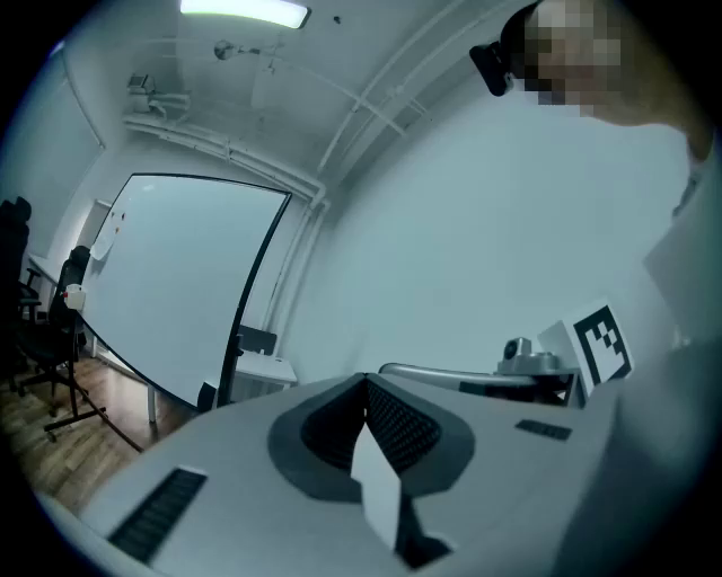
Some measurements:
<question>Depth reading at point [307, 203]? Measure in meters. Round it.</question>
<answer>2.0</answer>
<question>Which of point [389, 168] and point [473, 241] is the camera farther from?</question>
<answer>point [389, 168]</answer>
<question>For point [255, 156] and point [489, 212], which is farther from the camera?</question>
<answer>point [255, 156]</answer>
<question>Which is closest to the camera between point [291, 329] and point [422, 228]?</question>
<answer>point [422, 228]</answer>
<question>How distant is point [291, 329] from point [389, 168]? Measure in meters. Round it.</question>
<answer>2.0</answer>
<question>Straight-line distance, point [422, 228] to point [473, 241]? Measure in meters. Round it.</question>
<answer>0.3</answer>
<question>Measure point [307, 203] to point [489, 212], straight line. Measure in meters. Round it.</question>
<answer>2.0</answer>
